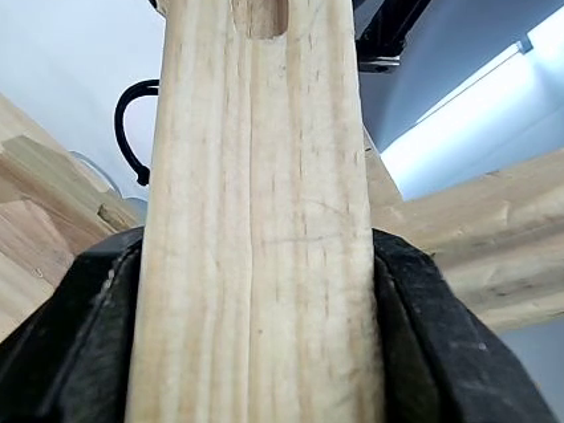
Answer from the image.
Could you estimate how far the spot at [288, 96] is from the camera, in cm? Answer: Around 8 cm.
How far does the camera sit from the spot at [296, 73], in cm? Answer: Around 9 cm.
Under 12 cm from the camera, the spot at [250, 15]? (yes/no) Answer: Yes.
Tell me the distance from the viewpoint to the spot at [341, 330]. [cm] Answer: Around 7 cm.
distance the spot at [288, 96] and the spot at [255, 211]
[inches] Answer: Around 1 in.
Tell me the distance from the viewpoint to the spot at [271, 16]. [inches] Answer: Around 4 in.
